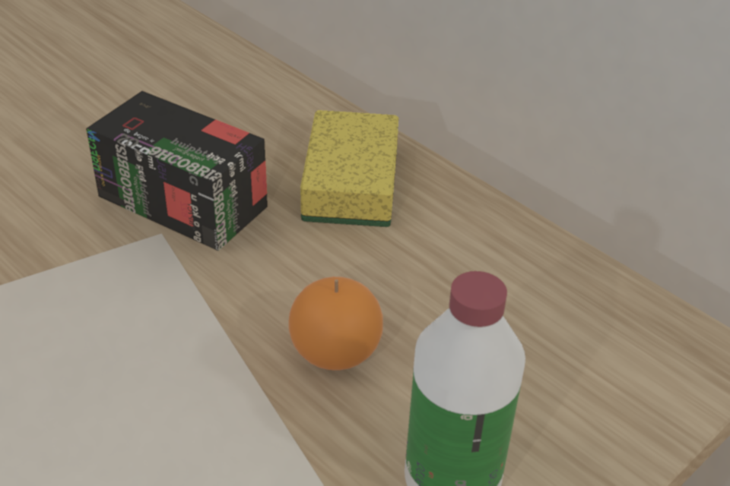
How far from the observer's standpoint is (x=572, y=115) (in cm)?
91.4

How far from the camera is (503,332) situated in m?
0.546

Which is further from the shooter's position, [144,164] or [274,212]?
[274,212]

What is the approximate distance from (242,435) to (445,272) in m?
0.216

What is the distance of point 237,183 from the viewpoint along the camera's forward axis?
0.784 m

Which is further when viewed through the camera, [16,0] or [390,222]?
[16,0]

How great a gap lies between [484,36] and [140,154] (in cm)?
35.6

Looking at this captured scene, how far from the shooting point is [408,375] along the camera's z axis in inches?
27.75

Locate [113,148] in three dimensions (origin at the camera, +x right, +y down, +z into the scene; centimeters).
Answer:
(-19.8, -7.5, 79.4)

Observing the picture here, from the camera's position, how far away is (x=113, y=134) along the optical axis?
0.793 meters

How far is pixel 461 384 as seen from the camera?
1.788 feet

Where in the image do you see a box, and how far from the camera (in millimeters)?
(179,168), 764 millimeters

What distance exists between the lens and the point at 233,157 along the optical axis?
774 millimetres

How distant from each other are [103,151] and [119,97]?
0.563ft

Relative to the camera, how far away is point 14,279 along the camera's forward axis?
0.767 metres

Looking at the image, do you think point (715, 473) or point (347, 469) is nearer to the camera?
point (347, 469)

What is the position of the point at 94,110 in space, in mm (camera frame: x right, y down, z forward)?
(-252, -124, 943)

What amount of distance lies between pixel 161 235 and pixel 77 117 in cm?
19.5
